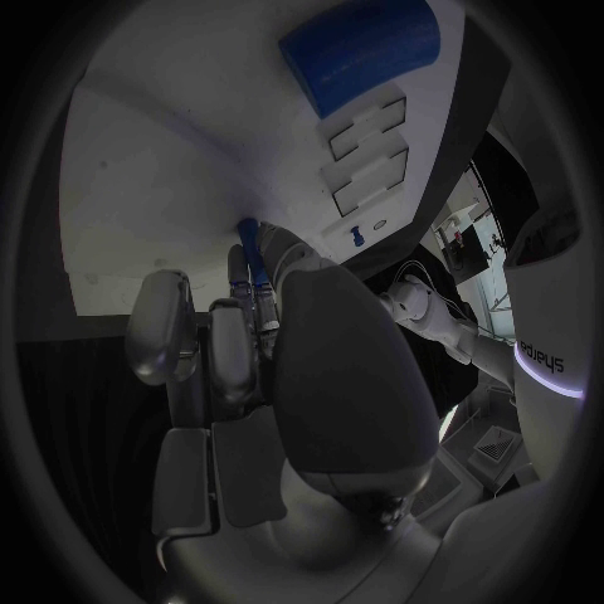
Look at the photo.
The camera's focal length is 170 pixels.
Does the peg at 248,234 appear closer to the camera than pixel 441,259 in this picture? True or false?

true

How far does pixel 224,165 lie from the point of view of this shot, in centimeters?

approx. 7cm

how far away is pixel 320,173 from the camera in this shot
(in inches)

approx. 5in

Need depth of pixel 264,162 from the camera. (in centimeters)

approx. 9cm

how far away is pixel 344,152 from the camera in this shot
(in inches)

approx. 4in

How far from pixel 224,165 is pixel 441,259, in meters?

approx. 1.80m

